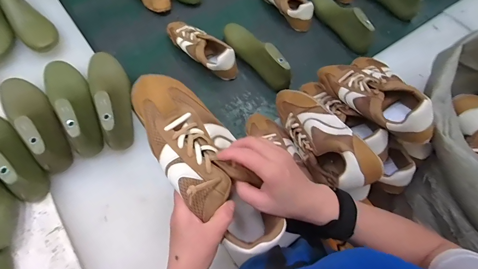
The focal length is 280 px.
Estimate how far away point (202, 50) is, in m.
0.779
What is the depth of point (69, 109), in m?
0.603
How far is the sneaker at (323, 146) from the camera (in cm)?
56.8
